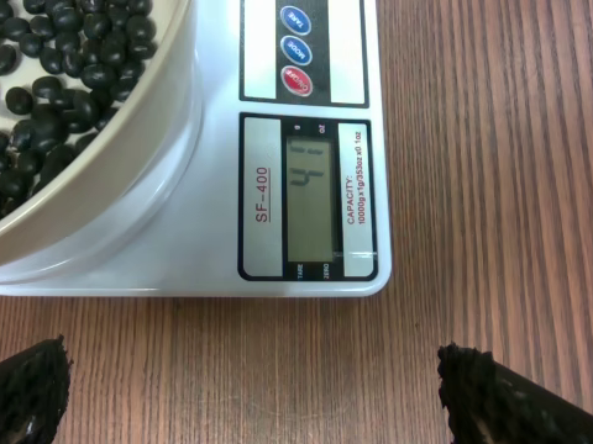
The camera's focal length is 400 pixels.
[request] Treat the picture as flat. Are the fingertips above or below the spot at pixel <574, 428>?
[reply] Above
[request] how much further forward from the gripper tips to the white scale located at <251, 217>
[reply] Approx. 71 mm
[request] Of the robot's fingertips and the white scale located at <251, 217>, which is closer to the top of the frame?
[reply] The white scale located at <251, 217>
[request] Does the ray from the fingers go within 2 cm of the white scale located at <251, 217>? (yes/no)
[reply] Yes
